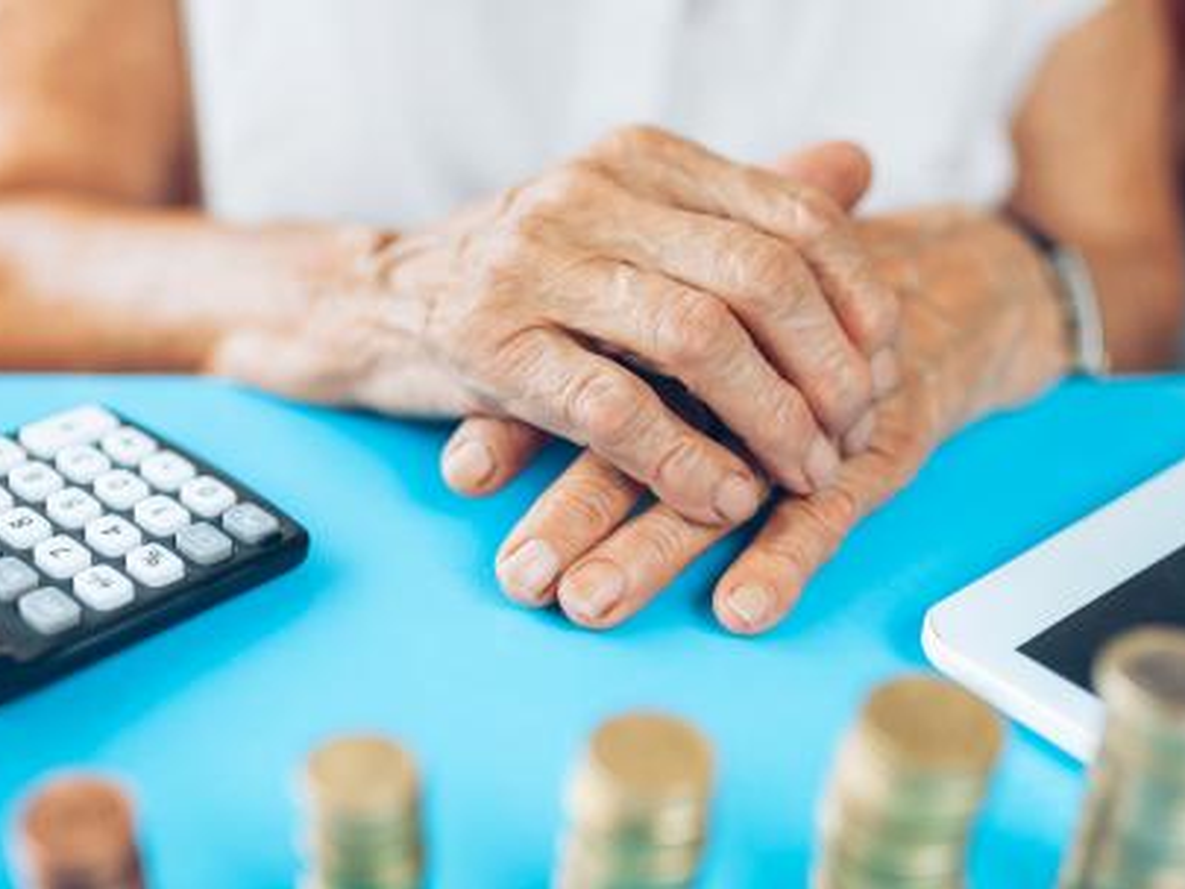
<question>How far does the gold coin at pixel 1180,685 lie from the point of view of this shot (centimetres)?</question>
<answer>about 38.4 centimetres</answer>
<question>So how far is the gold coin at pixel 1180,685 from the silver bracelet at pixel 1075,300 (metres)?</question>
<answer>about 0.290 metres</answer>
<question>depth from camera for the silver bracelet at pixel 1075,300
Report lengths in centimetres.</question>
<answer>about 65.9 centimetres</answer>
